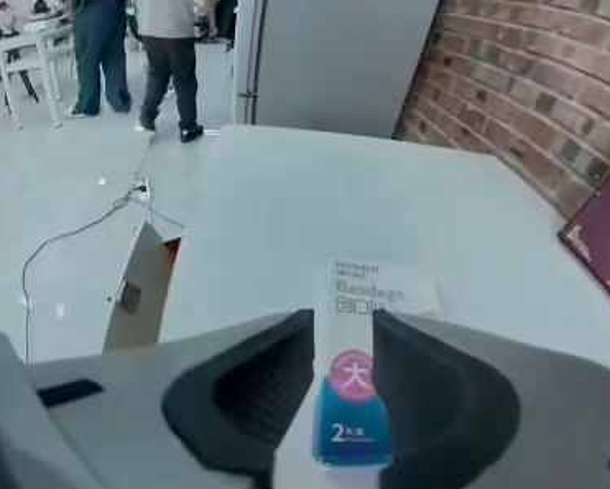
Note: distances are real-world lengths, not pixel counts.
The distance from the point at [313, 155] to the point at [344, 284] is 8.0 in.
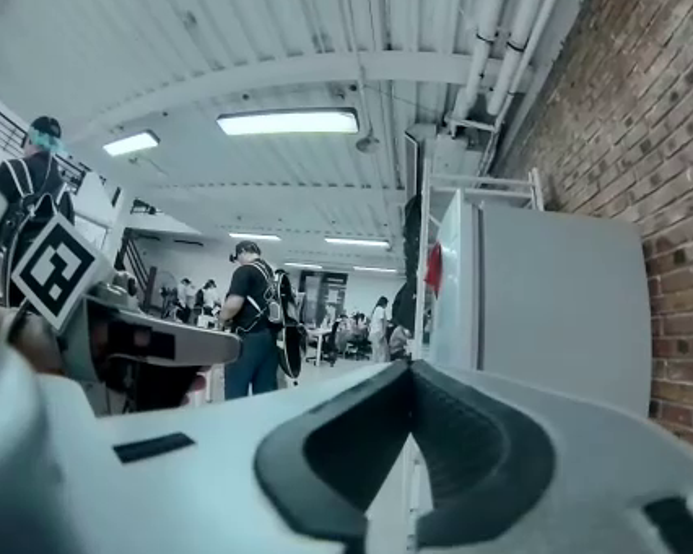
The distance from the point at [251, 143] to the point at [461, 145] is 88.9 in.
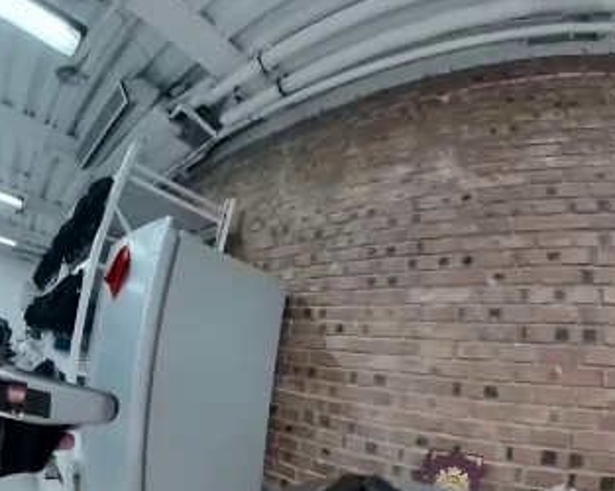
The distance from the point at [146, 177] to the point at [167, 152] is 36.3 in.
